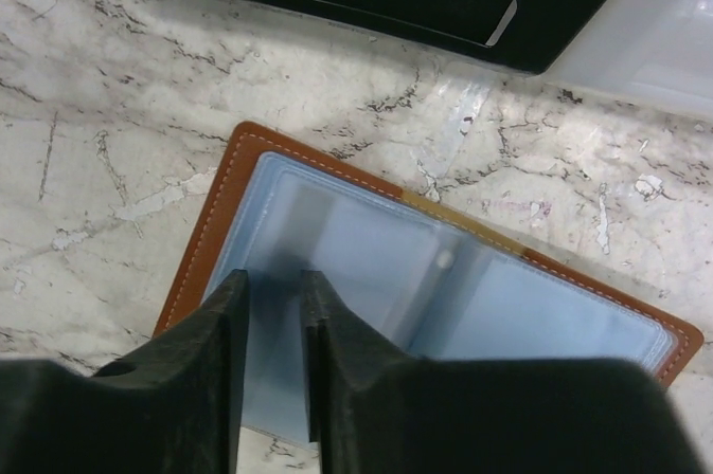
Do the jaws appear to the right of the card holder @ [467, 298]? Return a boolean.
False
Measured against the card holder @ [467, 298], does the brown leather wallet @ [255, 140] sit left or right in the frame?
left
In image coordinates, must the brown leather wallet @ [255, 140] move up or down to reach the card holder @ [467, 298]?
down
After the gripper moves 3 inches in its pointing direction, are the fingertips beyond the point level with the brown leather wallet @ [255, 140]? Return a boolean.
True
